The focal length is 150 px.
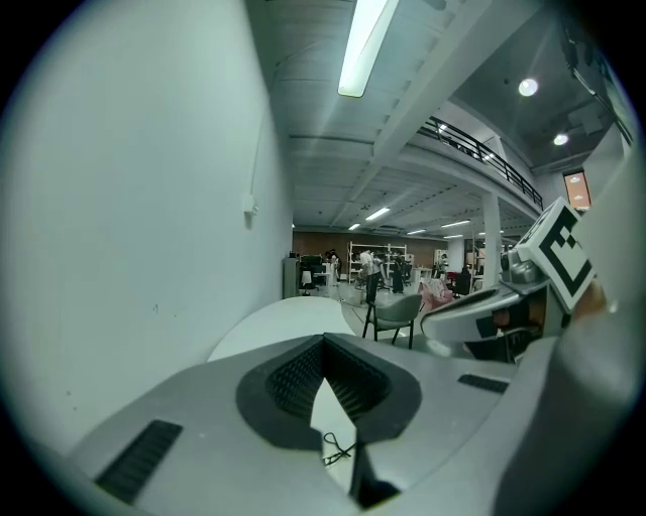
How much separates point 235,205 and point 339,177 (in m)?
2.637

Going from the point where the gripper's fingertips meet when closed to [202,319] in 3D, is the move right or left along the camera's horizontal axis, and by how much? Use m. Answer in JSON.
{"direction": "left", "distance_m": 0.387}

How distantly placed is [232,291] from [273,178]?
3.226 ft

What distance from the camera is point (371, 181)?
2860mm

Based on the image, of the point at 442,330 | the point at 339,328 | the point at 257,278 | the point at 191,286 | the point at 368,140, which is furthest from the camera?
the point at 368,140

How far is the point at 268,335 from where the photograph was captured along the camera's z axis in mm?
583

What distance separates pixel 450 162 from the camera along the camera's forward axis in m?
1.720

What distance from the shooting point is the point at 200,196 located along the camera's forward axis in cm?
37.4

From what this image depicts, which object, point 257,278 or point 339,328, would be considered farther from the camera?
point 257,278

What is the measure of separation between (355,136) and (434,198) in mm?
2855

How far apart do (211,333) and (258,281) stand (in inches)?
21.93

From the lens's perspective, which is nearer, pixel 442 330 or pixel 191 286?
pixel 442 330

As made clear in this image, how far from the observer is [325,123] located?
1.399 m

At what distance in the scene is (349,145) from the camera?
171.4cm

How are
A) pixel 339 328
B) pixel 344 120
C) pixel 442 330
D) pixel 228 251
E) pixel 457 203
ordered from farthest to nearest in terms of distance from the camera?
pixel 457 203 → pixel 344 120 → pixel 339 328 → pixel 228 251 → pixel 442 330

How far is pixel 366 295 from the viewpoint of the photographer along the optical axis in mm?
3930

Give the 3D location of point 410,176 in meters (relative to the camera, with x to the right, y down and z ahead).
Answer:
(1.706, -1.602, 2.475)

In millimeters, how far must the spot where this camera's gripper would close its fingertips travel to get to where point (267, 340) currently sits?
550

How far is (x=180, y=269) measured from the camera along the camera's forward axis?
31.8 cm

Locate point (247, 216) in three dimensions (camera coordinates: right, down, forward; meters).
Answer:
(-0.391, -0.236, 0.755)

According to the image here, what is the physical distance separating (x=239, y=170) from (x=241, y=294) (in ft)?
1.968

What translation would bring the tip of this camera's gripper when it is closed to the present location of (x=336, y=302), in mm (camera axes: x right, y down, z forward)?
(104, 257, 972)

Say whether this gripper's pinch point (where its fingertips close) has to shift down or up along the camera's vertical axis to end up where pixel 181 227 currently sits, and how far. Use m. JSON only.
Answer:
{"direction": "up", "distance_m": 0.140}

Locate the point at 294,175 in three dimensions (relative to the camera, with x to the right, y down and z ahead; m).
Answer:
(-0.486, -1.535, 2.547)

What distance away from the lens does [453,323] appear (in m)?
0.109

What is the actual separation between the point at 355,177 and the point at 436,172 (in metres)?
1.434

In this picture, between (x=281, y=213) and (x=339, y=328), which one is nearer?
(x=339, y=328)
